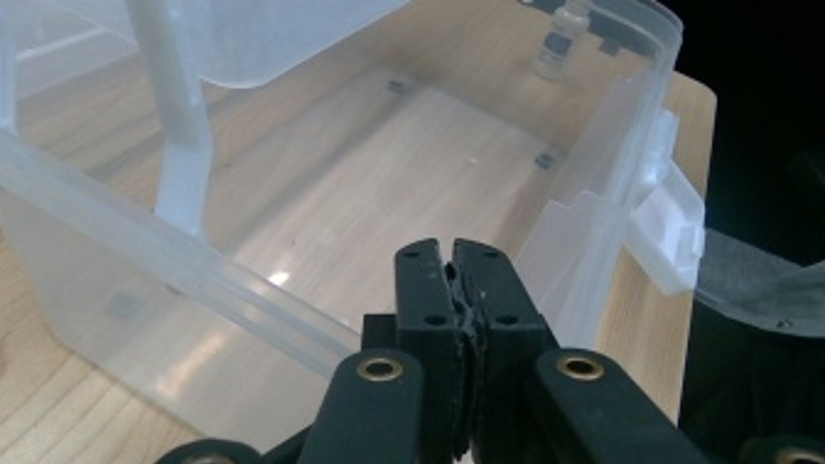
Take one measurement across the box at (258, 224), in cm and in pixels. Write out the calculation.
Physical size: about 19.3 cm
Opposite edges: (1, 224), (622, 224)
Size in the image = 622 - 1 = 621 px
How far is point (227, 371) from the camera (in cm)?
16.2
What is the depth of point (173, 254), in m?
0.119
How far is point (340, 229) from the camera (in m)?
0.277
